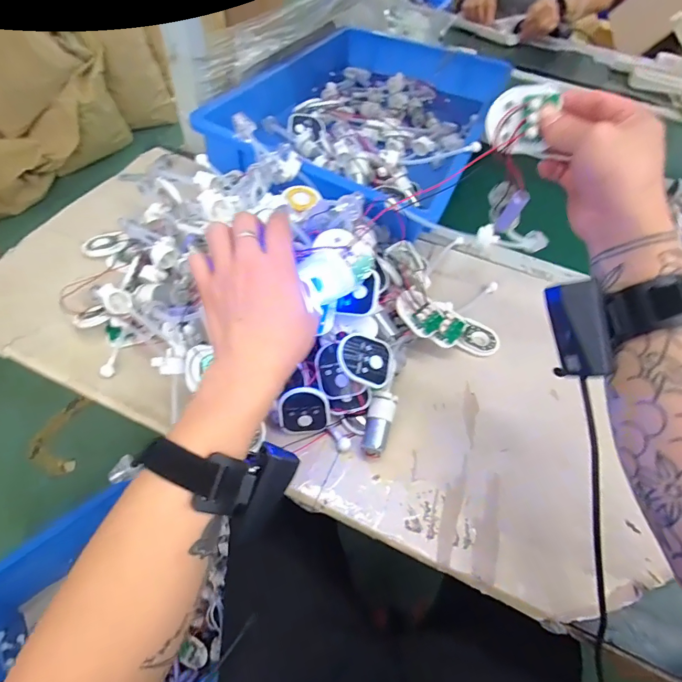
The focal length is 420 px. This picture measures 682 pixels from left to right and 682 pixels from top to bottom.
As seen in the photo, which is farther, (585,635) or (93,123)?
(93,123)

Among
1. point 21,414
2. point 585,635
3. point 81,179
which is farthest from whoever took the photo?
point 81,179

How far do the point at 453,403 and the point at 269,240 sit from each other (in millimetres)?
277

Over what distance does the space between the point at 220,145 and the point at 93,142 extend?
6.243 ft

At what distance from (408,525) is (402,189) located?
1.544 ft

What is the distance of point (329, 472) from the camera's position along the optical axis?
41.5 centimetres

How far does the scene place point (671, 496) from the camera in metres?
0.27

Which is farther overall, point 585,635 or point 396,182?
point 396,182

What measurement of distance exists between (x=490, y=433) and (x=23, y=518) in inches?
47.99

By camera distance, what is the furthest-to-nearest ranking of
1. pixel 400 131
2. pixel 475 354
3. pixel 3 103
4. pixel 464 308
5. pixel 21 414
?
pixel 3 103, pixel 21 414, pixel 400 131, pixel 464 308, pixel 475 354

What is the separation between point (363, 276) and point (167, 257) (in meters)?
0.24

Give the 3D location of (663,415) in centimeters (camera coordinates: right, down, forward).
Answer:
(21.3, 4.9, 27.6)

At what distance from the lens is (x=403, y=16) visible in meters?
1.47

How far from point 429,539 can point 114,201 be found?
652mm

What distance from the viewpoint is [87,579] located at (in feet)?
0.76

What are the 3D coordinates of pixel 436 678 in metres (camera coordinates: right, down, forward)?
(0.096, 0.339, 0.421)

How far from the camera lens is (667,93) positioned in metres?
1.14

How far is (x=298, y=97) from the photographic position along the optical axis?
81.3cm

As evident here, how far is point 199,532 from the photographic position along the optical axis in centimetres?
25.9

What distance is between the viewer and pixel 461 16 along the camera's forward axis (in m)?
1.30

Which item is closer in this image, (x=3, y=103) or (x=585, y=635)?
(x=585, y=635)

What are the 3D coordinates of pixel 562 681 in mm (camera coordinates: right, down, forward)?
(227, 350, 431)

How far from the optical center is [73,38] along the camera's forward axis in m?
1.89
